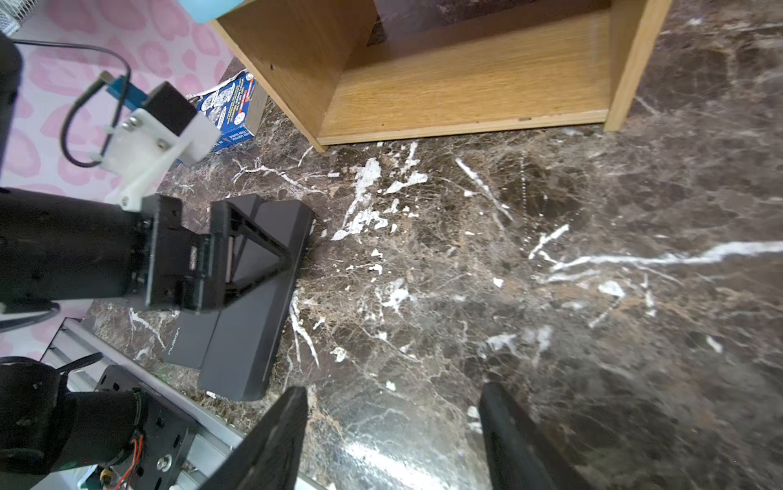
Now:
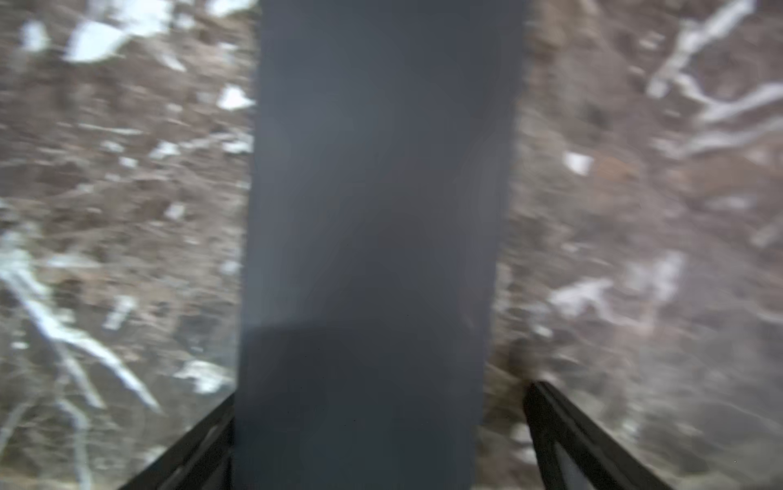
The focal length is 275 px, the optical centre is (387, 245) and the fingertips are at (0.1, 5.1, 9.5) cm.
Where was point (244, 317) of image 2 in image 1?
[359, 330]
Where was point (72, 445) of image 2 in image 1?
[284, 377]
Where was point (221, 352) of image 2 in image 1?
[348, 344]
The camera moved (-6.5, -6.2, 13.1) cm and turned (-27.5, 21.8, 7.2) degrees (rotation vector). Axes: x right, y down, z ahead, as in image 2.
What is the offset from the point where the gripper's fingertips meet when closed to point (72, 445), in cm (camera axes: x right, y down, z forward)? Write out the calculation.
Match in image 1: (284, 377)
Lens distortion: small
Without the rotation = (284, 377) rotated by (27.5, -21.8, -7.2) degrees = (173, 267)
Disparity in y = 267 - 445 = -178 px
Pixels from centre = 267 - 245 = 22 px
Depth = (focal length * move down - pixels from centre * move ahead) / disparity = (275 * (-6.2) - 22 * 13.1) / (-178) = (-1705 - 288.2) / (-178) = -1993.2 / (-178) = 11.2 cm
Right of the camera ~ -12.9 cm
Down from the camera ~ 7.6 cm
Offset = (right, down, depth) - fingertips = (-12.9, 7.6, 11.2) - (0.1, 5.1, 9.5) = (-13.0, 2.5, 1.7) cm
If I closed now, would that point be between the fingertips? no
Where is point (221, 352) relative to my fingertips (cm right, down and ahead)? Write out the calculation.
Match in image 1: (348, 344)
Lens distortion: small
Without the rotation = (348, 344) rotated by (27.5, -21.8, -7.2) degrees = (239, 222)
Disparity in y = 222 - 352 = -130 px
Pixels from centre = 222 - 245 = -23 px
Depth = (focal length * move down - pixels from centre * move ahead) / disparity = (275 * (-6.2) - (-23) * 13.1) / (-130) = (-1705 - (-301.3)) / (-130) = -1403.7 / (-130) = 10.8 cm
Right of the camera ~ -6.6 cm
Down from the camera ~ 3.9 cm
Offset = (right, down, depth) - fingertips = (-6.6, 3.9, 10.8) - (0.1, 5.1, 9.5) = (-6.7, -1.2, 1.3) cm
If I closed now, would that point be between the fingertips? no
